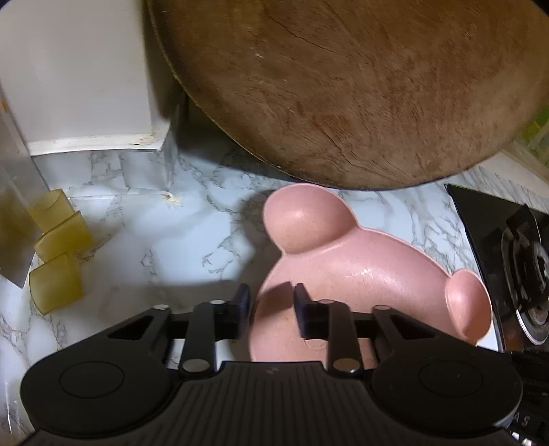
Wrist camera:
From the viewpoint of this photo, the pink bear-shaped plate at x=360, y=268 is 7.6 inches away.
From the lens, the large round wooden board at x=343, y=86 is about 5.7 inches away.
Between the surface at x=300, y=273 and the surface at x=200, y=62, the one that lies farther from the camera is the surface at x=300, y=273.
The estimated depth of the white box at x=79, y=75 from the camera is 4.3 inches.
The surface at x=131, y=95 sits 5.4 inches from the camera.
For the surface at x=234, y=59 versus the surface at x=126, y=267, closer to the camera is the surface at x=234, y=59.
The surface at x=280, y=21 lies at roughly 4.1 inches from the camera.
